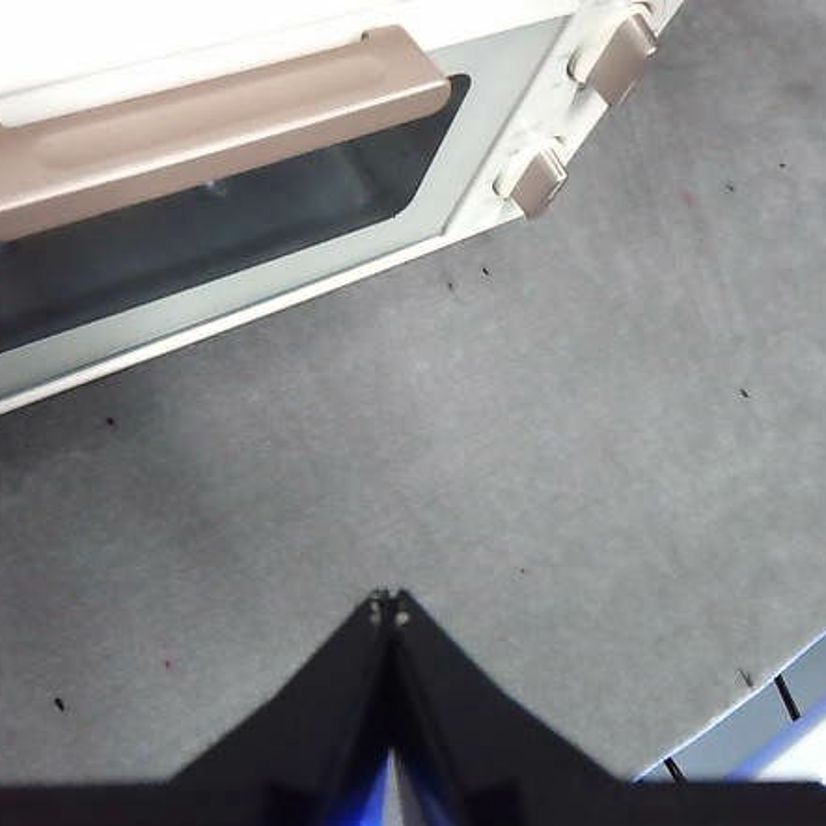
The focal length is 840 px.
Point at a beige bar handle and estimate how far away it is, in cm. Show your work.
Position in the image: (66, 168)
Opposite edges: (185, 86), (208, 180)
Span in the image = √((208 - 185)² + (180 - 86)²) = 97 px
True span ≈ 2.5 cm
Depth = focal length × true span / span in the image = 840 × 2.5 / 97 = 21.6 cm
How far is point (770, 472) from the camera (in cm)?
47.2
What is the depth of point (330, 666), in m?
0.102
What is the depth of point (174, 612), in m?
0.360
